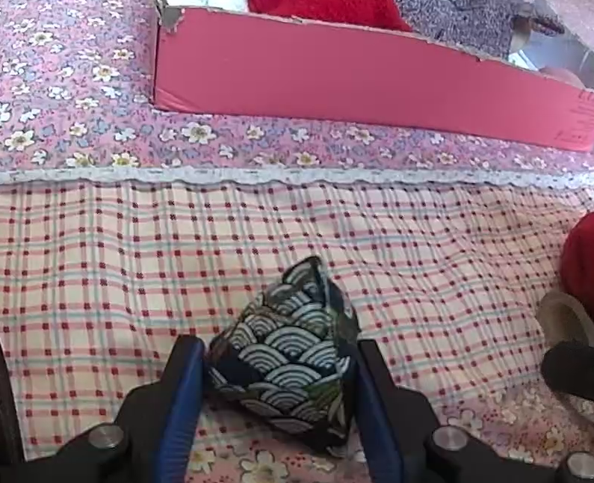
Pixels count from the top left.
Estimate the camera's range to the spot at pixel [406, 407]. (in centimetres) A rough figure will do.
roughly 9 centimetres

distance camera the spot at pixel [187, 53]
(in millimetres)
roughly 161 millimetres

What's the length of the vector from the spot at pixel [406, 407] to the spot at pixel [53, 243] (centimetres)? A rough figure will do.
roughly 12 centimetres

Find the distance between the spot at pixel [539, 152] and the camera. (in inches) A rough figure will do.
roughly 10 inches

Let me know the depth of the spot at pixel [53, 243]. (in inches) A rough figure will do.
roughly 5 inches

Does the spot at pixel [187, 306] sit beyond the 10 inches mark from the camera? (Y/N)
N

